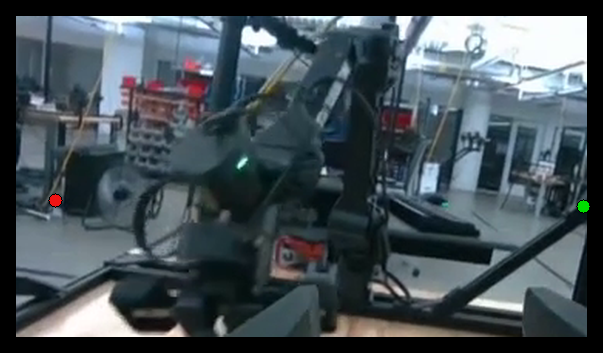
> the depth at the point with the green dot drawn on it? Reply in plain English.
Its depth is about 0.67 metres.
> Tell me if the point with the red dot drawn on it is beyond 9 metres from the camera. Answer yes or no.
no
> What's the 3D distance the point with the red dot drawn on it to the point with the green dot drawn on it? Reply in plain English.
3.96 metres or so.
